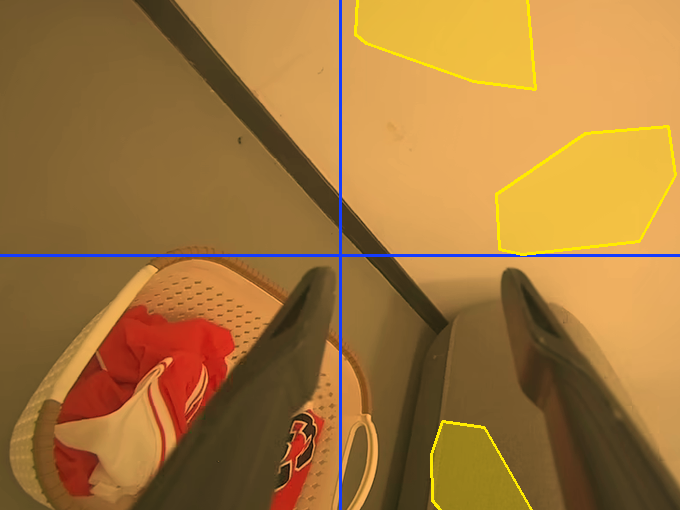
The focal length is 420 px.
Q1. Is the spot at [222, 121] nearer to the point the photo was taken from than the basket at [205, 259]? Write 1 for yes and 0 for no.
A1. 0

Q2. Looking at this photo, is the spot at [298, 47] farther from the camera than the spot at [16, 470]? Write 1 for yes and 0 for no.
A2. 1

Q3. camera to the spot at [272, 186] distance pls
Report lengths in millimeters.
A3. 702

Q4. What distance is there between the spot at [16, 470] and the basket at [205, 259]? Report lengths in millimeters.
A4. 215

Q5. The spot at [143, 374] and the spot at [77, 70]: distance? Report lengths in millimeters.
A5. 367

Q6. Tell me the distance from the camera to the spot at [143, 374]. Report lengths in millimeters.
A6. 398

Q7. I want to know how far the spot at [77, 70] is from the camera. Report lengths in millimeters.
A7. 530

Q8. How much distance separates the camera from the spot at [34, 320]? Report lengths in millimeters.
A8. 420

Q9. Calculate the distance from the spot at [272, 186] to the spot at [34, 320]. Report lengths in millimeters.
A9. 371

